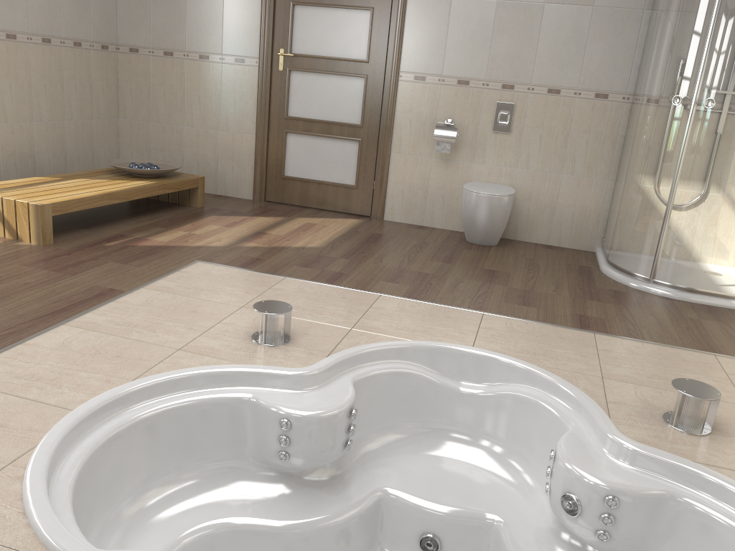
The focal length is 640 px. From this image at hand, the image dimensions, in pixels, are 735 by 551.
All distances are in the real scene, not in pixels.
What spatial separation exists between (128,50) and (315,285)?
3.05 meters

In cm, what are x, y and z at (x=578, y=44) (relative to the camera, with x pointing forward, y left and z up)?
(412, -136, 149)

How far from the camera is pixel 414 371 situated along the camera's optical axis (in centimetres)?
248

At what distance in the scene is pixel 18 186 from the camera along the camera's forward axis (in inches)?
143

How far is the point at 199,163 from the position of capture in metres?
5.07

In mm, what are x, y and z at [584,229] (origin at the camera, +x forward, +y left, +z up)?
(4408, -1504, 316)

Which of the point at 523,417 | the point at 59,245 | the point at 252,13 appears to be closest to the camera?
the point at 523,417

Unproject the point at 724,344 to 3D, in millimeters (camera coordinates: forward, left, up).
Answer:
(2889, -1621, -314)

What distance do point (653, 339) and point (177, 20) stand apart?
158 inches

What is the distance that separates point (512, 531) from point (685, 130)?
2.37m

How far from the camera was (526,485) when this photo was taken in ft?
7.62

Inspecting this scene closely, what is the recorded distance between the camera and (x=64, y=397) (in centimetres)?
190

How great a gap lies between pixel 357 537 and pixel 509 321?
3.98ft

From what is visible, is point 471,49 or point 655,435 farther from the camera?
point 471,49

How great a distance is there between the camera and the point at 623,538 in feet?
6.10

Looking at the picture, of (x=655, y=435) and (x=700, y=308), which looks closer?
(x=655, y=435)

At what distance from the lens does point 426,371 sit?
8.26ft

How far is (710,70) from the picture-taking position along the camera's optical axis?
3248mm

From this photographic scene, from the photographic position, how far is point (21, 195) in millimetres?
3431

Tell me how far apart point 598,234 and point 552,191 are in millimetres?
434

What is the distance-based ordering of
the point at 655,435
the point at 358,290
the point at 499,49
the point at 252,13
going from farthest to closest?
the point at 252,13 → the point at 499,49 → the point at 358,290 → the point at 655,435

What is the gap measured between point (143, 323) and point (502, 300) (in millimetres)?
1712

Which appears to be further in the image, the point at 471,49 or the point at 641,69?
the point at 471,49
